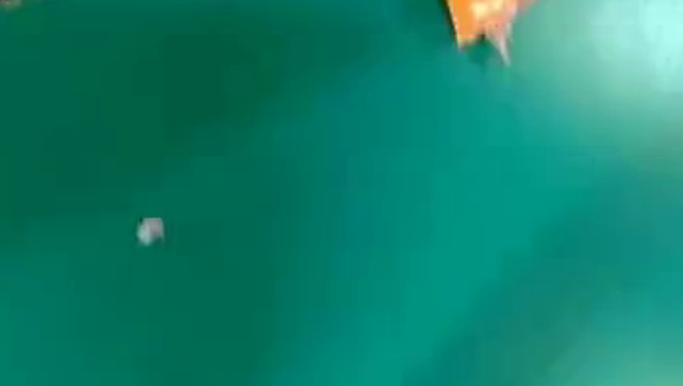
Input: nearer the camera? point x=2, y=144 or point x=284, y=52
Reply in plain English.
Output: Point x=2, y=144 is nearer the lens.
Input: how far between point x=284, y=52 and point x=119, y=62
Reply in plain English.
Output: Best guess: 0.065 m.
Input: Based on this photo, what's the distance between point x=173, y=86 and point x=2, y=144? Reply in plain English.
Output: 0.057 m or so.
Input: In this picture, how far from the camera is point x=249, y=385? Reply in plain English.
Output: Estimated at 0.322 m.
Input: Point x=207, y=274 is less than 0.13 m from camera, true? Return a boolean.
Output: False
